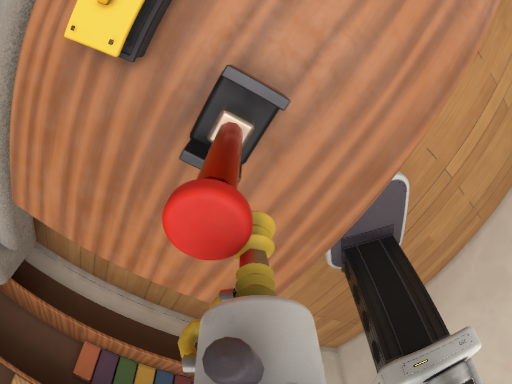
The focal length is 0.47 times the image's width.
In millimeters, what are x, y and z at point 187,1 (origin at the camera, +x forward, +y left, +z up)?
(229, 86, 239)

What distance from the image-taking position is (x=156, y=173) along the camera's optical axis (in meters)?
0.351

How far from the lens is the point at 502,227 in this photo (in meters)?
1.338

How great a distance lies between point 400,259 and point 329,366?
209.1cm

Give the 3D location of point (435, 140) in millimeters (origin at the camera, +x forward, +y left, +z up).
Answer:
(1162, -1088, 312)

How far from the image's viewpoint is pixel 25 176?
34.2 cm

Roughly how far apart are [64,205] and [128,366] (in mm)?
1529

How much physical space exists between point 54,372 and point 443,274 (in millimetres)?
3340

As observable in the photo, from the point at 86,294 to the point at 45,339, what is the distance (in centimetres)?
57.4

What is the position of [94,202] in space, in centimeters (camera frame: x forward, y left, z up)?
(37.6, 29.7, -1.9)

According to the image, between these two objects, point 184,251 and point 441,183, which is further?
point 441,183

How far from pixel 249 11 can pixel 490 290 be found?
2.458 metres

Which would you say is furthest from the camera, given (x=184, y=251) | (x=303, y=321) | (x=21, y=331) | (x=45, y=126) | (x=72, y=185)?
(x=21, y=331)

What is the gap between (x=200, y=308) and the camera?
1903 mm

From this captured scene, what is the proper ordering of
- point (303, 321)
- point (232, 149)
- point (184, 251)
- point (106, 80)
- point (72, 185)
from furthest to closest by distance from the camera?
point (72, 185) > point (106, 80) > point (232, 149) > point (184, 251) > point (303, 321)

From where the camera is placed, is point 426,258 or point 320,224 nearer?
point 320,224

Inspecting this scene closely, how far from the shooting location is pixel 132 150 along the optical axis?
33.0 cm

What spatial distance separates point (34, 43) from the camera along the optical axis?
22.1 centimetres

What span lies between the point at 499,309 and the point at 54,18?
272.5cm

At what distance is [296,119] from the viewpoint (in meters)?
0.315

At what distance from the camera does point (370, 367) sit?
1.920 metres

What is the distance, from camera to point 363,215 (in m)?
1.110

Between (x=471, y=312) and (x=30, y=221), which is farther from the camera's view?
(x=471, y=312)
